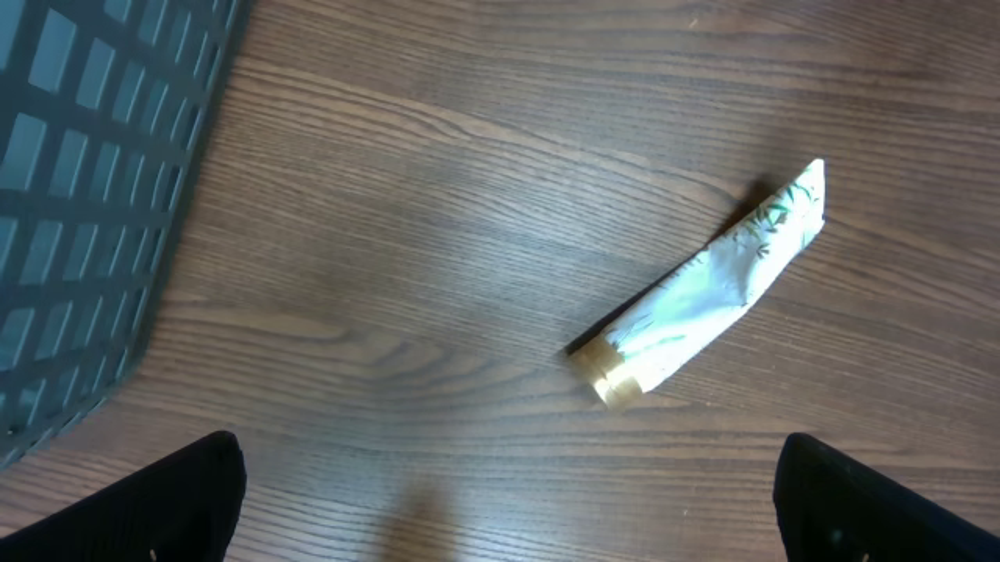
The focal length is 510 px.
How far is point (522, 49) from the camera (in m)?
0.347
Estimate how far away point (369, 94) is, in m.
0.338
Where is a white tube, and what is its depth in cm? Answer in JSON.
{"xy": [710, 291], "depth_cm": 34.2}
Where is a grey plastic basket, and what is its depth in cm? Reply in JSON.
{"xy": [116, 64], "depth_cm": 20.2}
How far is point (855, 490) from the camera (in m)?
0.071
